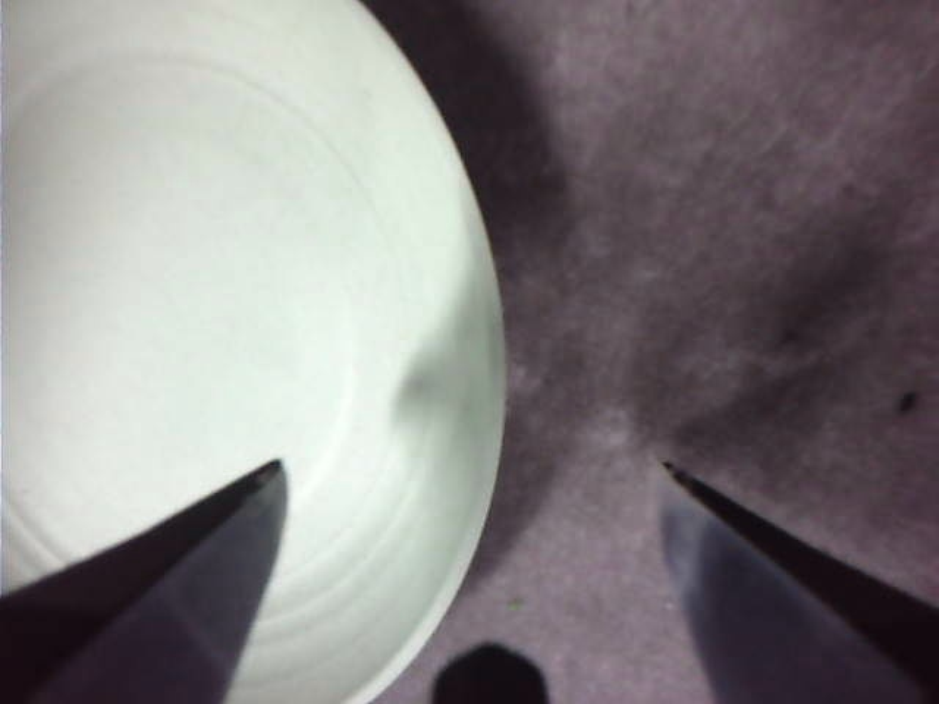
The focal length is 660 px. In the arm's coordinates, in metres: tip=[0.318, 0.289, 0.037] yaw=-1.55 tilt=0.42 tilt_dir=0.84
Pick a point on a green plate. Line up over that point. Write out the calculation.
Green plate: pixel (484, 368)
Spot straight below the gripper: (485, 472)
Error right in the picture ≈ -0.002 m
Error up in the picture ≈ 0.021 m
Picture right, in the arm's axes = (cos(yaw), sin(yaw)) = (cos(-1.55), sin(-1.55)) = (0.021, -1.000)
Picture up, in the arm's axes = (-sin(yaw), cos(yaw)) = (1.000, 0.021)
Move = error right × picture right + error up × picture up = -0.002 × (0.021, -1.000) + 0.021 × (1.000, 0.021) = (0.021, 0.002) m
New position = tip + move = (0.318, 0.289) + (0.021, 0.002) = (0.339, 0.291) m
Length of the move = √(0.021² + 0.002²) = 0.021 m
Lined up already (within 0.02 m)? 0.021 ≥ 0.02, so no
